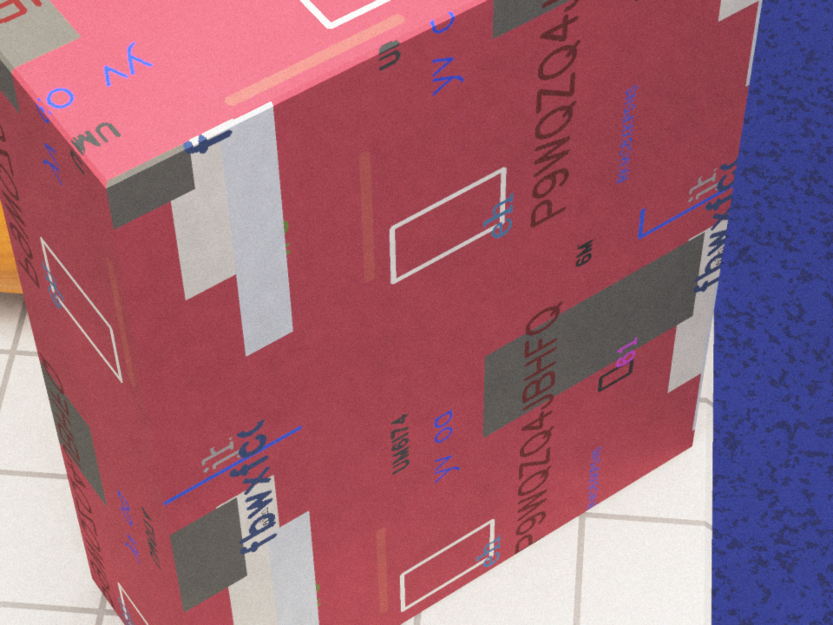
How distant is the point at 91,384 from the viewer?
17.60 inches

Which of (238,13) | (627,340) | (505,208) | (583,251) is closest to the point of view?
(238,13)

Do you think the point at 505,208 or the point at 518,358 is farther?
the point at 518,358

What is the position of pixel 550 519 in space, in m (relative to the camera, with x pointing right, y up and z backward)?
(0.035, -0.054, -0.555)

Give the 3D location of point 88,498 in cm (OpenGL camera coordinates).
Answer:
(-7.8, -4.4, -50.6)

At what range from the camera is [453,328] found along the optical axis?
1.521ft

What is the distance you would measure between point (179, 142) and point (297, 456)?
10.8 cm

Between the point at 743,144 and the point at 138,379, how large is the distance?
1561mm

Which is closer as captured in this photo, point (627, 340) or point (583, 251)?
point (583, 251)

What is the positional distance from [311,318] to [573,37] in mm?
76

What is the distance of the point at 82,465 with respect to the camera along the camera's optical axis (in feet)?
1.622

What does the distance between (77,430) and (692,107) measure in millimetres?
154

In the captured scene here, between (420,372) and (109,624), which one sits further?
(109,624)

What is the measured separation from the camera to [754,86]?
1969 mm

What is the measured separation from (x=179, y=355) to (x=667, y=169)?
0.126 metres

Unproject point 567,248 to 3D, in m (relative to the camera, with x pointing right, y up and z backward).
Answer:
(0.033, 0.014, -0.470)

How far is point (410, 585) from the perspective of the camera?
1.746 feet

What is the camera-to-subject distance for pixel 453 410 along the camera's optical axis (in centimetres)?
48.7

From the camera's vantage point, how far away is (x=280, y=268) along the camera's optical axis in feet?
1.350

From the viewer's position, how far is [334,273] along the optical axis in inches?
16.66

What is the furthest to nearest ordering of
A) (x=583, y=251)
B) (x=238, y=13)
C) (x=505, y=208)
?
(x=583, y=251), (x=505, y=208), (x=238, y=13)

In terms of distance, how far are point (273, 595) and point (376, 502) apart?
0.032 m

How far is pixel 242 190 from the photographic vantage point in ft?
1.275
